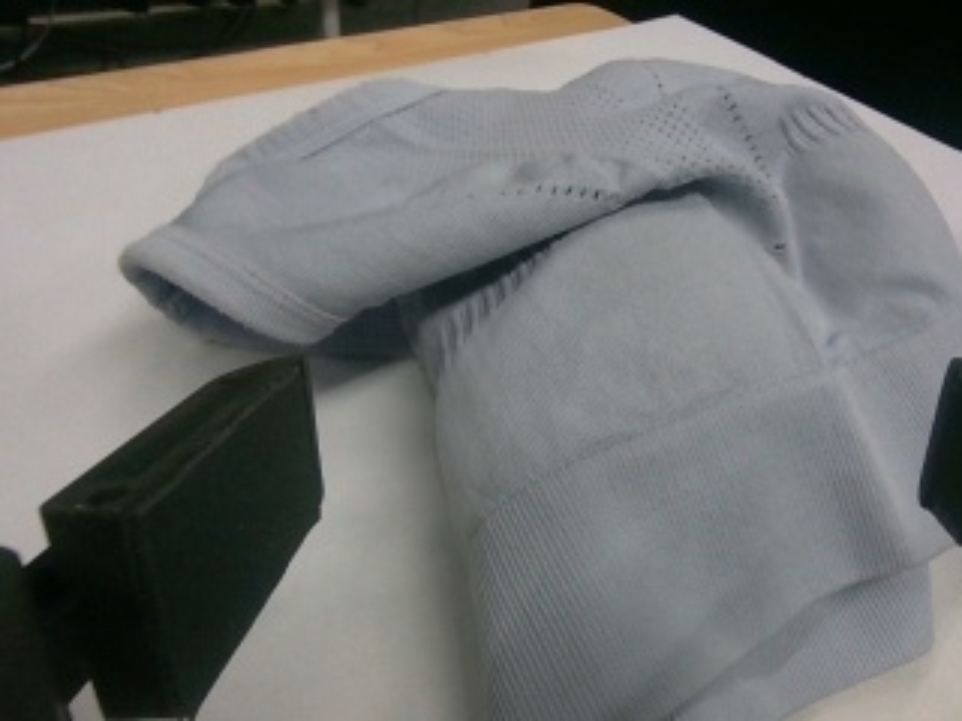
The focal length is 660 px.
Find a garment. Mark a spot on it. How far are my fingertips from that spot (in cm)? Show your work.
Where the fingertips would meet: at (615, 405), depth: about 11.4 cm
Garment: at (644, 247), depth: about 17.7 cm
Forward = object depth - fingertip depth = 17.7 - 11.4 = 6.3 cm
Right of the fingertips: about 1.4 cm
Down from the fingertips: about -3.8 cm
Straight-line distance = sqrt(forward^2 + right^2 + down^2) = sqrt(6.3^2 + 1.4^2 + (-3.8)^2) = 7.5 cm
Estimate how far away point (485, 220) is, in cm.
17.0
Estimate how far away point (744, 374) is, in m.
0.164
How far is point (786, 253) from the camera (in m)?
0.213
